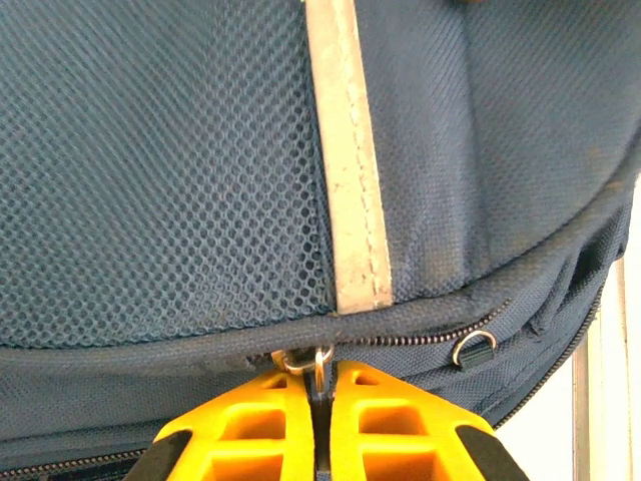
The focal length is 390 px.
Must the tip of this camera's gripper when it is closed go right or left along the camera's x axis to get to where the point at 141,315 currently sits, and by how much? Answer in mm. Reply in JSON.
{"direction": "left", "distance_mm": 39}

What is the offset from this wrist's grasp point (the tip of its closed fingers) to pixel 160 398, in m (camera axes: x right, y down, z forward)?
(-0.048, 0.011, 0.021)

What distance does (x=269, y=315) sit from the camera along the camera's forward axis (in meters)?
0.080

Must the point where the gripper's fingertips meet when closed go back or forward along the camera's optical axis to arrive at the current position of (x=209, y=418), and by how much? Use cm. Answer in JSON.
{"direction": "back", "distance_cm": 2.7}

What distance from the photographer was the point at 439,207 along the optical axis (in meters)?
0.078

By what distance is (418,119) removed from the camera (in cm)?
7.6

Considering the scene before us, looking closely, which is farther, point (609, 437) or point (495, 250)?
point (609, 437)

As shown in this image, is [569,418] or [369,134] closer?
[369,134]

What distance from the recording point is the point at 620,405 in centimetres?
21.4

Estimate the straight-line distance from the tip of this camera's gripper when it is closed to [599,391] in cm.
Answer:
20.1

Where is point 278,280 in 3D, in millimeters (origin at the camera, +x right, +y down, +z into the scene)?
(-8, 8, 79)

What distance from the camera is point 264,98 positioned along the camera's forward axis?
78mm

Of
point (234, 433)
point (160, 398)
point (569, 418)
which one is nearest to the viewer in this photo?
point (234, 433)

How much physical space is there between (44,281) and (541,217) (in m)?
0.107

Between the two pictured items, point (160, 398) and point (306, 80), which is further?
point (160, 398)

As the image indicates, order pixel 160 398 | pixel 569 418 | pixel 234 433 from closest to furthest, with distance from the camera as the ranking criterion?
pixel 234 433, pixel 160 398, pixel 569 418

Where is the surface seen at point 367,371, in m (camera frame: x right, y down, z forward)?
(0.011, 0.027, 0.082)

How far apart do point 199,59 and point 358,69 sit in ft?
0.112

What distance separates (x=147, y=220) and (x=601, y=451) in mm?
250

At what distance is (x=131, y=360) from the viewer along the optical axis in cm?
8.1

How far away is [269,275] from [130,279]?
31 millimetres

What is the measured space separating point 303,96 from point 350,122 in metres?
0.011

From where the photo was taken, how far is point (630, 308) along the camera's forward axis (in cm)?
22.9

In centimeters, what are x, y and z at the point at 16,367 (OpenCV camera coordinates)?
(-6.5, 2.7, 8.4)

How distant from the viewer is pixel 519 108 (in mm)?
79

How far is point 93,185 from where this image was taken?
0.286 ft
